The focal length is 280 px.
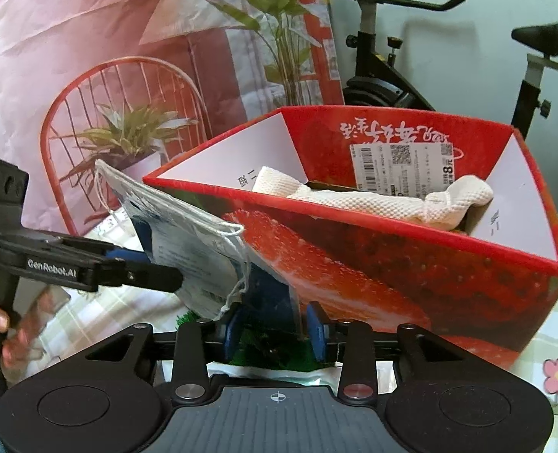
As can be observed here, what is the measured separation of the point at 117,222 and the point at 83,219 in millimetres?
179

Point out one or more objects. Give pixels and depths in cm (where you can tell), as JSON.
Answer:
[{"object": "white woven cloth", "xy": [384, 203], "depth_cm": 26.6}, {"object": "pouch", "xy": [181, 234]}, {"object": "box", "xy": [403, 272], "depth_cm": 12.8}, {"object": "exercise bike", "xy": [384, 70], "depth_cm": 87.2}, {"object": "red printed backdrop", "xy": [116, 70], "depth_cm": 49.8}]

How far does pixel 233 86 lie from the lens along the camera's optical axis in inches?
27.75

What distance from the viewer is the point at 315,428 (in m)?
0.044

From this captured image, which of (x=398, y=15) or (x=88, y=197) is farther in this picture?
(x=398, y=15)

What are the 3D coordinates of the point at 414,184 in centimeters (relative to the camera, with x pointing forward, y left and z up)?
(32.6, -16.9, 5.4)

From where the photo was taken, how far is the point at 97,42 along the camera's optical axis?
17.32 inches

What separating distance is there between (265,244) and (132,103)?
0.581 metres

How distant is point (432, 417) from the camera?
0.042 m

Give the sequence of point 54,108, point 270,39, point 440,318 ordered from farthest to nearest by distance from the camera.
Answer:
point 270,39 > point 54,108 > point 440,318

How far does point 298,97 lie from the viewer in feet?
2.793

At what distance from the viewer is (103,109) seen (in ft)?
1.690

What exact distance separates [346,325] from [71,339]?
0.341 metres

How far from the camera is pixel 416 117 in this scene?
0.927 ft

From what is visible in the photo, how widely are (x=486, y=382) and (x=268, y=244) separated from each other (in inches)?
5.75

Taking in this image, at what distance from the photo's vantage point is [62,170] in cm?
49.7

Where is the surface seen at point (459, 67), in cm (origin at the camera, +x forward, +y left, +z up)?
(83.6, -71.8, 64.3)

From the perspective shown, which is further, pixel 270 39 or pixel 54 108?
pixel 270 39
